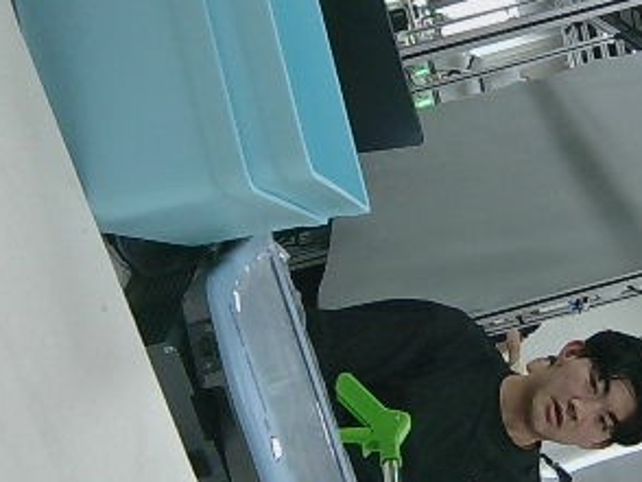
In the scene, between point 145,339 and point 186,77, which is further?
point 145,339

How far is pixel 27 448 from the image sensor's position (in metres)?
0.428

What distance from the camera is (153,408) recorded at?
1.844ft

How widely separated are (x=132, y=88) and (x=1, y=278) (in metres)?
0.140

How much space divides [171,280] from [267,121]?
25.1cm

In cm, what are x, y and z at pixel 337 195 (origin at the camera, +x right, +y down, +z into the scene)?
(1.0, -2.8, 61.7)

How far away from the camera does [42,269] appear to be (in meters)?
0.479

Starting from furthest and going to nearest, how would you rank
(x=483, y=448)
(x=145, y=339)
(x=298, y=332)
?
(x=483, y=448) > (x=298, y=332) > (x=145, y=339)

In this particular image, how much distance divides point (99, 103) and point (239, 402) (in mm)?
237

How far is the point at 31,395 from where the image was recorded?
1.444 ft

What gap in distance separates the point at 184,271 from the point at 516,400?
4.137 ft

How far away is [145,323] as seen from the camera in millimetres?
710

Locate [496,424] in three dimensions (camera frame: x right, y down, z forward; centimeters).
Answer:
(32.6, 34.2, 187.3)

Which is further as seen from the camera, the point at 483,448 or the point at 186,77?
the point at 483,448

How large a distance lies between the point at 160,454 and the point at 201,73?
0.202m

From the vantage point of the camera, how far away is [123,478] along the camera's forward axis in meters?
0.505

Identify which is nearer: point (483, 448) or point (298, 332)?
point (298, 332)

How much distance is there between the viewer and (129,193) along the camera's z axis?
1.798ft

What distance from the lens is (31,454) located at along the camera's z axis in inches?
16.86

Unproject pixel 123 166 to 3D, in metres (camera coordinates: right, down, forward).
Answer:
(-0.101, -0.039, 0.543)

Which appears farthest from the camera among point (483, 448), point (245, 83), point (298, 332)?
point (483, 448)

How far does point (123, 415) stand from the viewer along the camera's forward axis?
1.717 feet

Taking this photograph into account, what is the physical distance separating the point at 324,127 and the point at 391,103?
0.426ft
